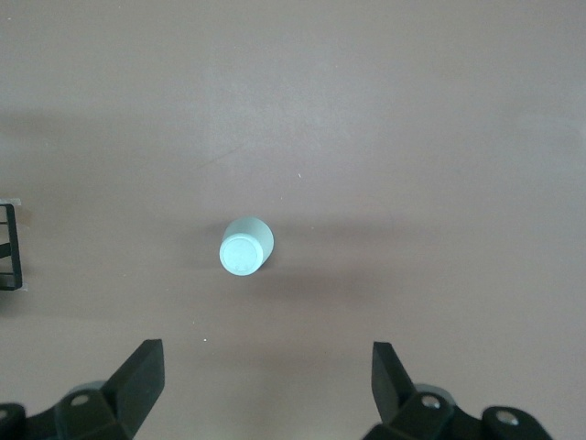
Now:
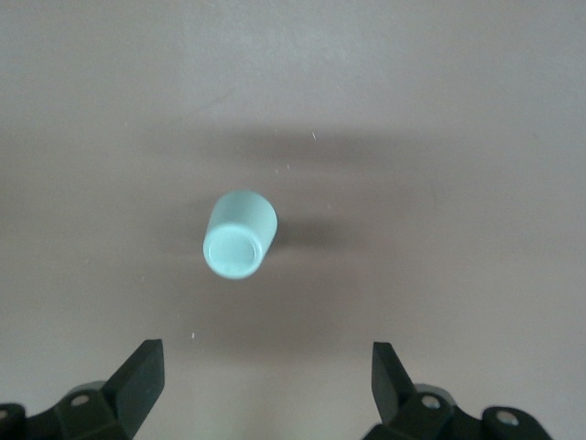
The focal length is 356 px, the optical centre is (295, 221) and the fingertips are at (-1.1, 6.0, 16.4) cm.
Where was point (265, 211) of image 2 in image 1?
[265, 229]
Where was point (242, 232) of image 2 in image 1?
[248, 239]
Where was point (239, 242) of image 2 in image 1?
[246, 247]
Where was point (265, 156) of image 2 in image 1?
[264, 191]
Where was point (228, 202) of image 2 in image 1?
[237, 223]
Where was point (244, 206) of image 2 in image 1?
[250, 224]
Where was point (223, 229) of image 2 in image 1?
[235, 237]
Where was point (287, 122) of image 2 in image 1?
[280, 166]
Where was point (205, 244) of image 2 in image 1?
[221, 248]
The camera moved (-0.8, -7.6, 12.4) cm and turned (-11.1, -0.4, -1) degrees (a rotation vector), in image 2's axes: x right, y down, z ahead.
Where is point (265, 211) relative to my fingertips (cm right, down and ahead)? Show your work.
Match in image 1: (265, 229)
Lens distortion: small
With the camera's turn undone = (265, 229) rotated by (11.1, 0.4, 1) degrees = (268, 159)
Shift in y = 159 - 211 = -52 px
Pixels from centre = 159 - 221 = -62 px
Depth = (focal length × move down - pixels from centre × move ahead) / shift = (356 × (-7.6) - (-62) × 12.4) / (-52) = (-2705.6 - (-768.8)) / (-52) = -1936.8 / (-52) = 37.2 cm
Right of the camera = (x - centre x) × depth / focal length = (265 - 295) × 37.2 / 356 = -3.1 cm
Down from the camera = (y - centre y) × depth / focal length = (211 - 221) × 37.2 / 356 = -1.0 cm
Offset = (right, down, depth) - fingertips = (-3.1, -1.0, 37.2) - (-1.1, 6.0, 16.4) = (-2.0, -7.0, 20.8) cm
Between the fingers? no
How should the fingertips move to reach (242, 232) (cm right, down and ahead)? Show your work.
Match in image 1: (248, 239)
Lens distortion: small
With the camera's turn undone = (248, 239) rotated by (11.1, 0.4, 1) degrees = (250, 169)
Shift in y = 169 - 232 = -63 px
Pixels from centre = 169 - 221 = -52 px
Depth = (focal length × move down - pixels from centre × move ahead) / shift = (356 × (-7.6) - (-52) × 12.4) / (-63) = (-2705.6 - (-644.8)) / (-63) = -2060.8 / (-63) = 32.7 cm
Right of the camera = (x - centre x) × depth / focal length = (242 - 295) × 32.7 / 356 = -4.9 cm
Down from the camera = (y - centre y) × depth / focal length = (232 - 221) × 32.7 / 356 = 1.0 cm
Offset = (right, down, depth) - fingertips = (-4.9, 1.0, 32.7) - (-1.1, 6.0, 16.4) = (-3.8, -5.0, 16.3) cm
Between the fingers? no
